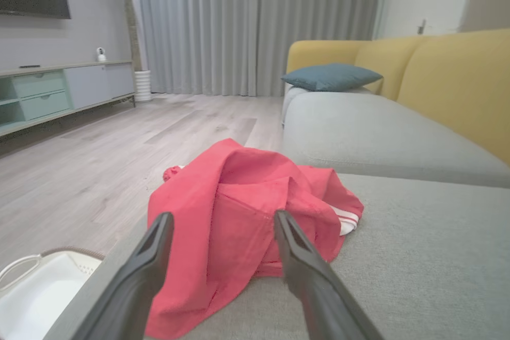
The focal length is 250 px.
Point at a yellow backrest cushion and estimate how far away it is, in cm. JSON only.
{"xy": [477, 78], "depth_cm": 80.7}
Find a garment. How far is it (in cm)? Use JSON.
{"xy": [223, 195], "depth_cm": 22.9}
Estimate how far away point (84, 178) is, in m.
1.341
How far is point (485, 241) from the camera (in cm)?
28.8
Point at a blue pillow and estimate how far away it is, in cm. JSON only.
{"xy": [335, 76], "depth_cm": 155.1}
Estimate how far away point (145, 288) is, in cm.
7.5
